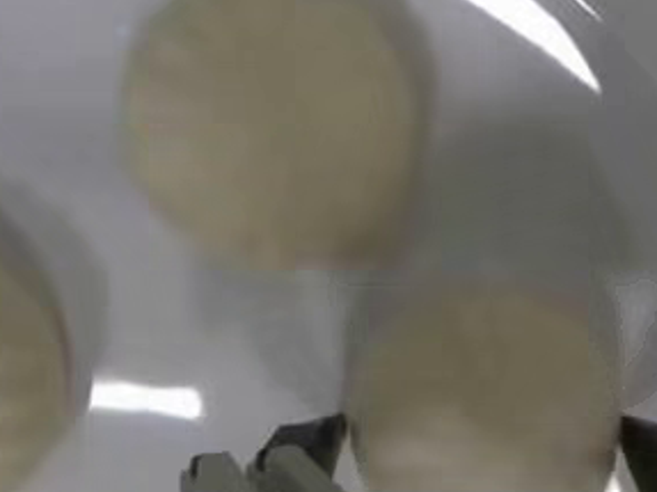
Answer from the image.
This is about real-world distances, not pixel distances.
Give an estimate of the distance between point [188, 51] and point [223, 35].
0.010 m
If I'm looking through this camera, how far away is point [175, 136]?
0.223 m
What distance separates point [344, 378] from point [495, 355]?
0.047 m
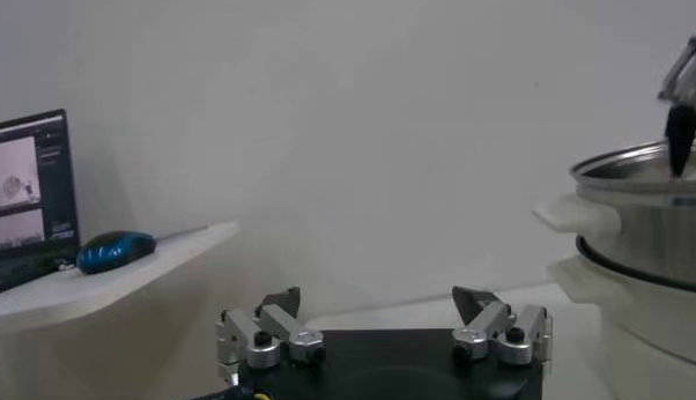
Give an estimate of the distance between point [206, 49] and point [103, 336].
0.661 m
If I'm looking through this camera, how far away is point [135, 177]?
0.780 m
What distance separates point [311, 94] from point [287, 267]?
0.326 m
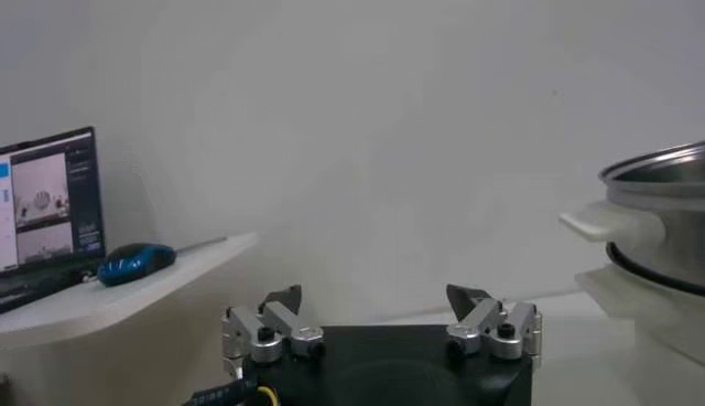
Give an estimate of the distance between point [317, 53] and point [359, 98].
0.113 m
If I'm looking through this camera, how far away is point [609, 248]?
0.327 m
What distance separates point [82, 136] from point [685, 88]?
1.018 m
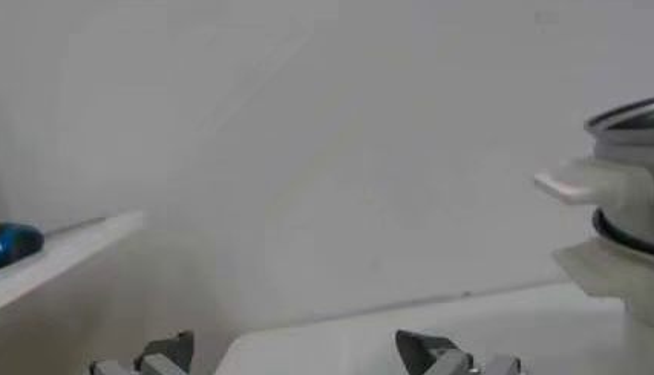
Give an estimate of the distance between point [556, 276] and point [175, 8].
0.615 m
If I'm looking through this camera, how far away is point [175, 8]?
0.689 m
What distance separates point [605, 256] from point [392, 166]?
0.352 m
